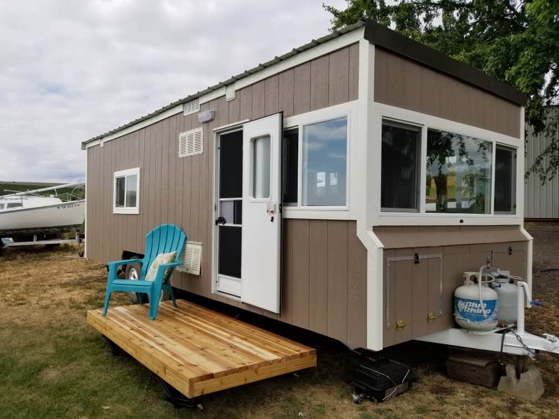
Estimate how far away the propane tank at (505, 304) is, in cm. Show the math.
Endpoints: (507, 277), (506, 325)
True span ≈ 38.0 cm
Span in pixels = √((507 - 506)² + (325 - 277)²) = 48 px
Focal length ≈ 420 px
Depth = focal length · true span / span in pixels = 420 · 38.0 / 48 = 332.5 cm
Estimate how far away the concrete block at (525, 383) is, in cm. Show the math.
Endpoints: (497, 386), (544, 386)
True span ≈ 34.6 cm
Span in pixels = 544 - 497 = 47 px
Depth = focal length · true span / span in pixels = 420 · 34.6 / 47 = 309.2 cm
